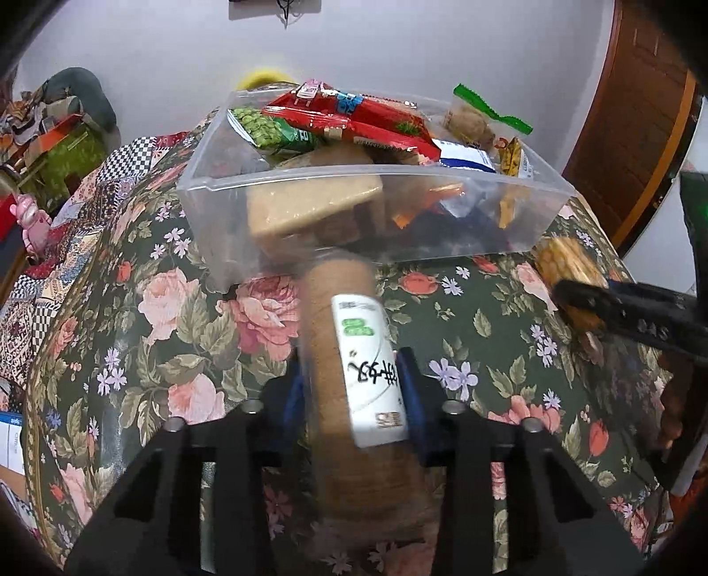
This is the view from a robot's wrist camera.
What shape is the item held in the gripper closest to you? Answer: It is a long cylinder, like a roll.
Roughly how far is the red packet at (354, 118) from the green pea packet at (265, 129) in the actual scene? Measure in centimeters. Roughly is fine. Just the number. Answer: 6
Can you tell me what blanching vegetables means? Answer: Briefly boiling, then cooling in ice water
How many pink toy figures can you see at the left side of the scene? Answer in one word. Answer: One
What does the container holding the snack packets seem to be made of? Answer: It seems to be made of clear plastic.
